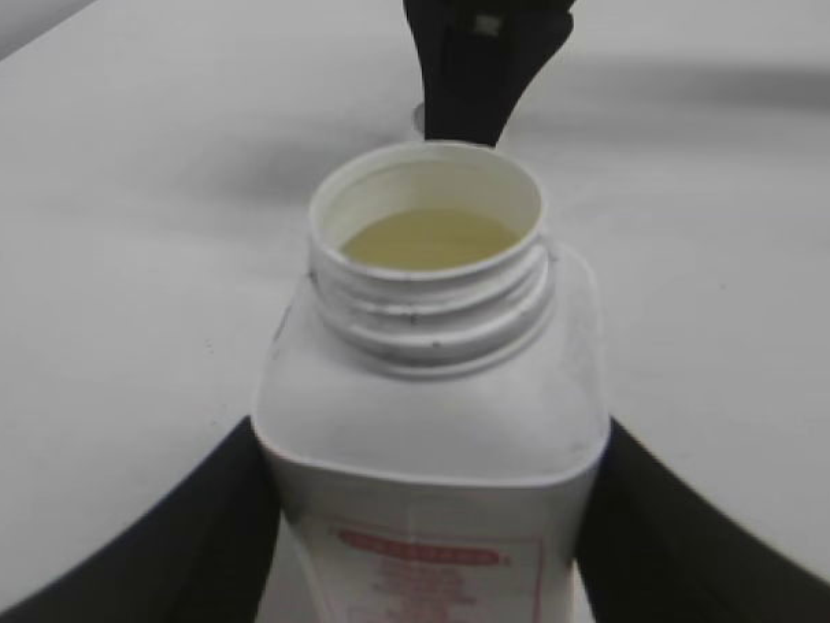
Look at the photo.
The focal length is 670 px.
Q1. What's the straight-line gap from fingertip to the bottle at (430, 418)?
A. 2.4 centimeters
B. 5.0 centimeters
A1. A

